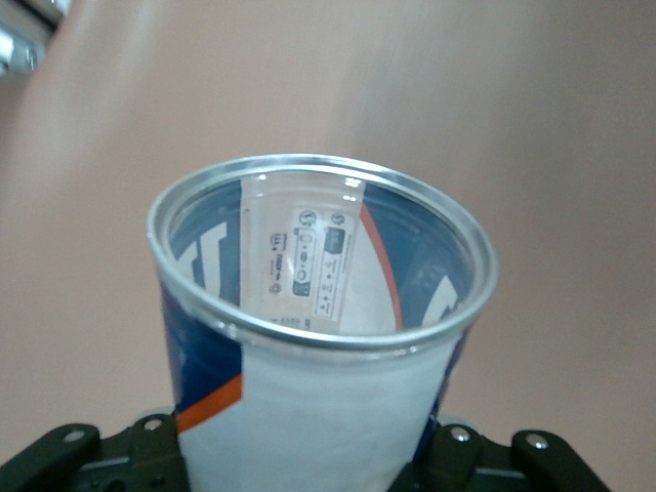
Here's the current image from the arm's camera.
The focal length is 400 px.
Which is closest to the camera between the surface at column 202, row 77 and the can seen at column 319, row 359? can seen at column 319, row 359
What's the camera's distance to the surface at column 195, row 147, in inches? 13.2
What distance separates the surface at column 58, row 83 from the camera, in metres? 0.346
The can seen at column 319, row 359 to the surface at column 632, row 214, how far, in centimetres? 33.3
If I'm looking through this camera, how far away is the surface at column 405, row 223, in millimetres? 160
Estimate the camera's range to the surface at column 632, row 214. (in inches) 12.2
